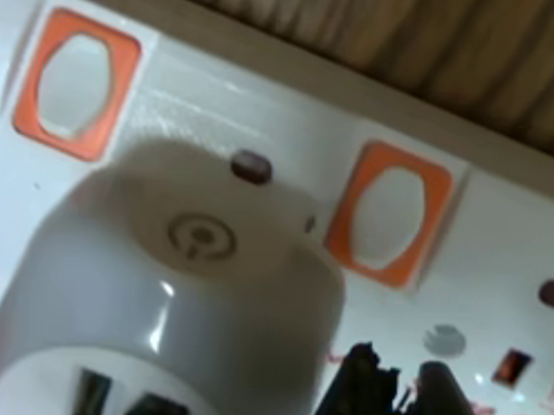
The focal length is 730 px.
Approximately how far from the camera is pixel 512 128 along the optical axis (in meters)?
0.13

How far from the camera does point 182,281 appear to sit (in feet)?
0.32

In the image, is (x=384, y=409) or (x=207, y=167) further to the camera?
(x=207, y=167)

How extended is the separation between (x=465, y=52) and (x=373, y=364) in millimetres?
62

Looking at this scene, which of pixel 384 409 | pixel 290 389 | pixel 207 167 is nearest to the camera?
pixel 384 409

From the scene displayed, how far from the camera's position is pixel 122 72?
122 mm

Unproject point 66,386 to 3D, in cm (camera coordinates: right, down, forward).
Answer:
(-2.6, 2.3, 10.3)

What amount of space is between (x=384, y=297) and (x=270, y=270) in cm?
3.1

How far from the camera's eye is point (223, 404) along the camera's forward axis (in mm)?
98

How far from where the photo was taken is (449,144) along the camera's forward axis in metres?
0.12

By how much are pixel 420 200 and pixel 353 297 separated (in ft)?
0.07

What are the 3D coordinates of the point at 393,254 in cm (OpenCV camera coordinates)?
(2.0, 0.8, 12.4)

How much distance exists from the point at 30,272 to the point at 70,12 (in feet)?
0.14

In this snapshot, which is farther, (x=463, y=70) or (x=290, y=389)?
(x=463, y=70)

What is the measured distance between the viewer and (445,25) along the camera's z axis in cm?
12.4

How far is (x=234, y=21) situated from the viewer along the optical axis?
133 mm

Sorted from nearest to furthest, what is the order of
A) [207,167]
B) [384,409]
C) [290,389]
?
[384,409]
[290,389]
[207,167]

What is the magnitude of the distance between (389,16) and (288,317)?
0.06m

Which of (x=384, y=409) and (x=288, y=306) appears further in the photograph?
(x=288, y=306)

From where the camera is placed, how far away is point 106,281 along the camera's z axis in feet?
0.33

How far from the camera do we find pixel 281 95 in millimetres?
119

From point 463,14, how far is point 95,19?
0.200ft

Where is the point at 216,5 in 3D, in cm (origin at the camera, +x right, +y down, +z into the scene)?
(-1.1, -3.7, 13.4)
